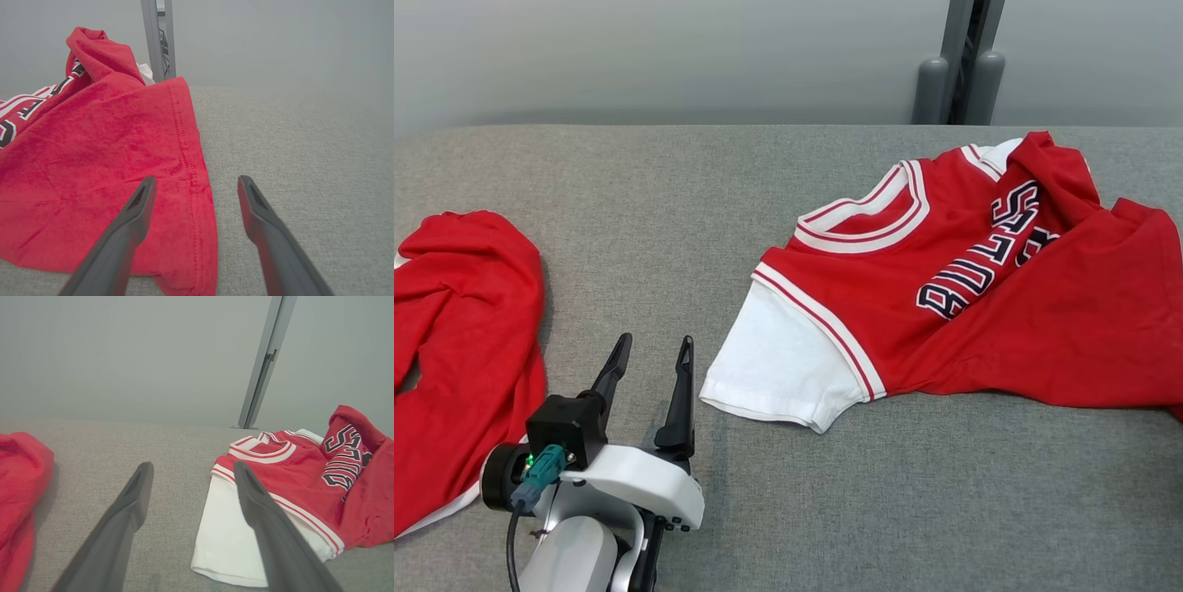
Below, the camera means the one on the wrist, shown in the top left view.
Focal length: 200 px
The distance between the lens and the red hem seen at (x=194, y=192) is 14.6 cm.
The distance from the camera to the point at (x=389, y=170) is 19.7 cm.
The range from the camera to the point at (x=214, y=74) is 61.3 cm.
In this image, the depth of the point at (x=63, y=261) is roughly 11.8 cm.
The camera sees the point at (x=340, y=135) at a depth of 23.9 cm.
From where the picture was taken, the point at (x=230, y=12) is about 51.0 cm away.
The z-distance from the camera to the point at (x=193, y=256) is 11.8 cm.
